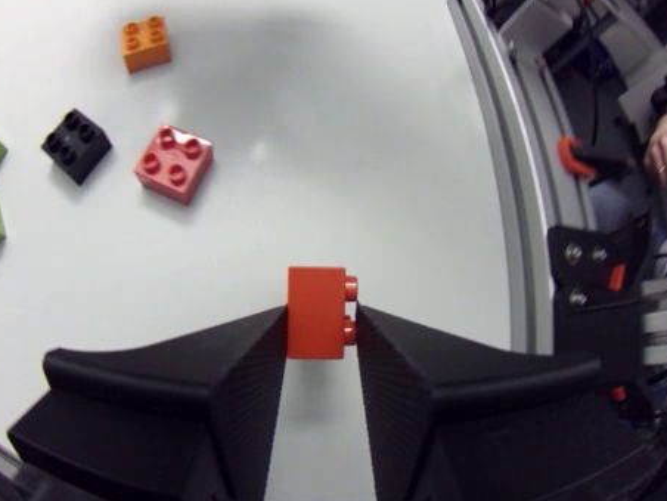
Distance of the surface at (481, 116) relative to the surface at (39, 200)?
12.9 inches
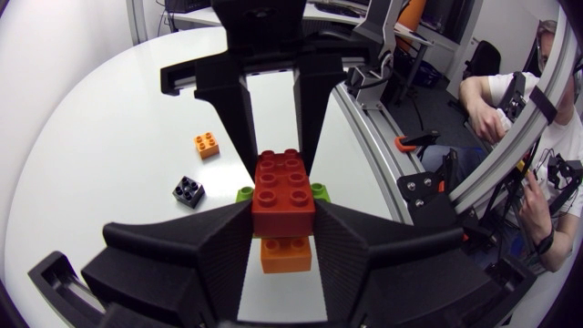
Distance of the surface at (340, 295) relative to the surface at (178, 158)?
12.2 inches
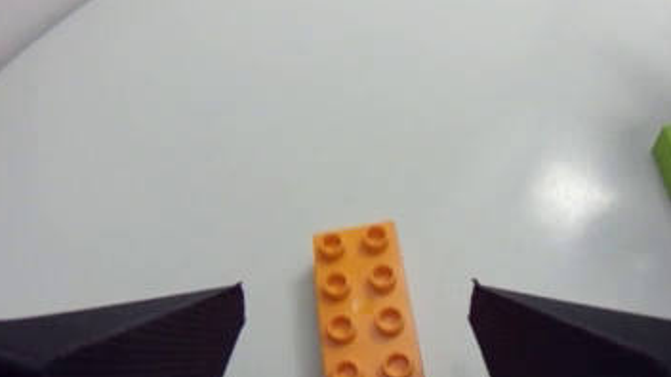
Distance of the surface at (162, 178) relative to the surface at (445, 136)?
5.9 inches
